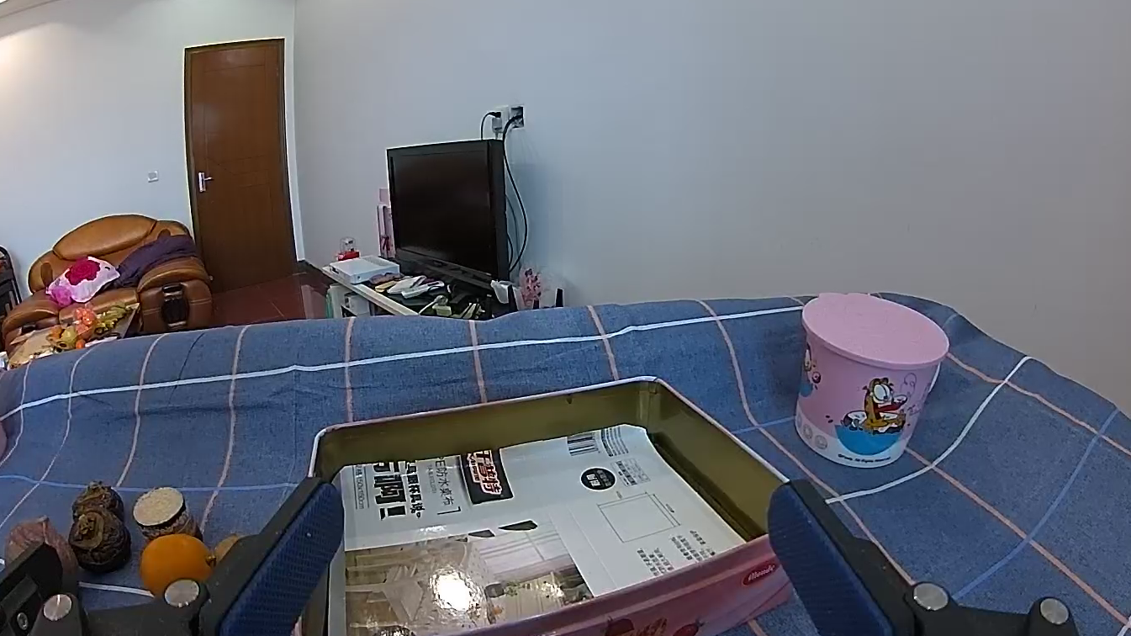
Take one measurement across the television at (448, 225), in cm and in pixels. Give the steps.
True size ~ 47.6 cm
Opposite edges: (445, 143), (451, 278)
Apparent size = sqrt((451 - 445)**2 + (278 - 143)**2) = 135 px
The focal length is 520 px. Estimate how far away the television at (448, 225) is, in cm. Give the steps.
Depth = focal length * true size / apparent size = 520 * 47.6 / 135 = 183.3 cm
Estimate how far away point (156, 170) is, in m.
3.012
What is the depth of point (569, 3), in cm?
131.4
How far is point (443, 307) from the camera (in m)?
1.599
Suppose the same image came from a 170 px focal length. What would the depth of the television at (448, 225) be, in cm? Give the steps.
Depth = focal length * true size / apparent size = 170 * 47.6 / 135 = 59.9 cm
